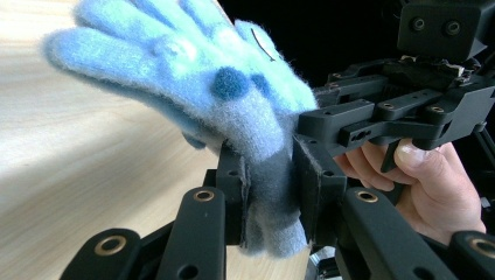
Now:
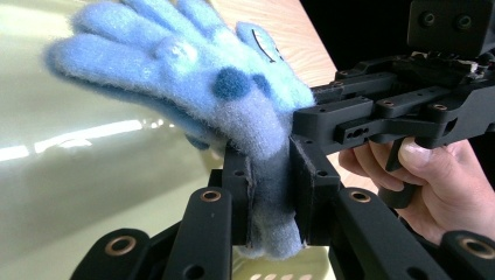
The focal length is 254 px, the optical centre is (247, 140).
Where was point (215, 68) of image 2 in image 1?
moved
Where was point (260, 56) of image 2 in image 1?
moved
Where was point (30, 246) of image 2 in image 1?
out of view
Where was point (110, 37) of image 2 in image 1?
moved
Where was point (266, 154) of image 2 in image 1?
moved
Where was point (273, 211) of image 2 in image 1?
moved
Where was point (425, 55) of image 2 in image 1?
moved
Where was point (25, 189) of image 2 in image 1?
out of view
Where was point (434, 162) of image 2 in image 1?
moved
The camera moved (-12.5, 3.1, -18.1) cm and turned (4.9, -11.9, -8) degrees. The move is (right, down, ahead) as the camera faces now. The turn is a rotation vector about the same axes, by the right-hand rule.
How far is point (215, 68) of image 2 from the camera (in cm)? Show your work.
Same point in image 1: it moved, so can't triangulate
Depth ≈ 8.7 cm
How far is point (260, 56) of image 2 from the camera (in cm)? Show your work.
Same point in image 1: it moved, so can't triangulate
Depth ≈ 10.5 cm
